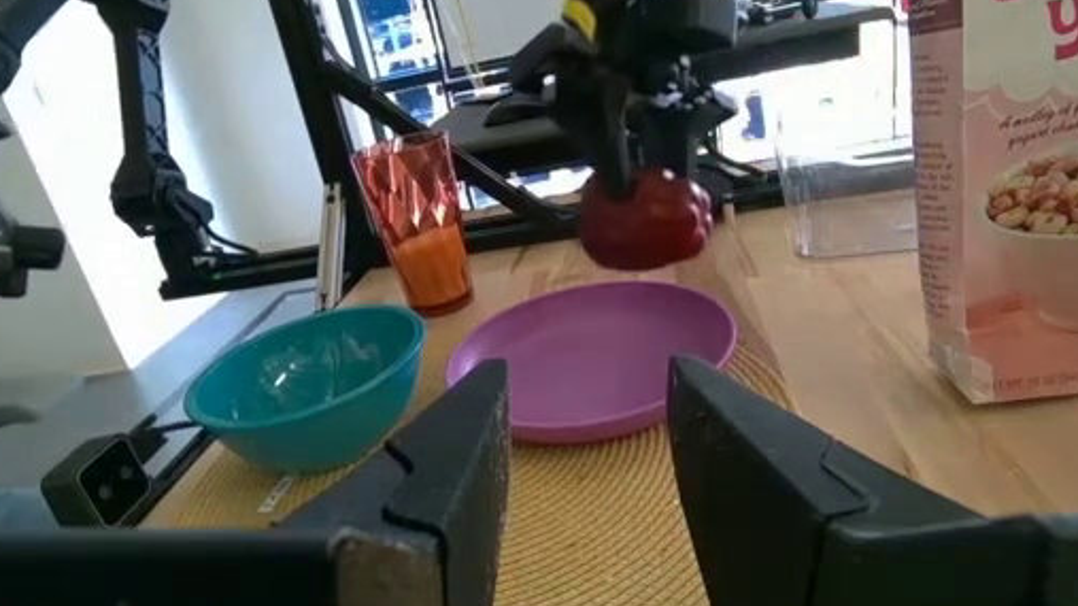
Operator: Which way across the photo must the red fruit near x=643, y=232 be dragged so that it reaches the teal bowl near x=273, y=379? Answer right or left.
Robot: left
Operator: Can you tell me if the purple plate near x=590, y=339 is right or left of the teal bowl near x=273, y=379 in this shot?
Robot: right
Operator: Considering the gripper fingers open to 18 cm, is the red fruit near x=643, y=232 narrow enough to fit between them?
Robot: Yes
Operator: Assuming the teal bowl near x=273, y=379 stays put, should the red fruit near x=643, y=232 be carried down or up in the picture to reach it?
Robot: down
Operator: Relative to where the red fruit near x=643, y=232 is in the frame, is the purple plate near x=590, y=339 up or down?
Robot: down
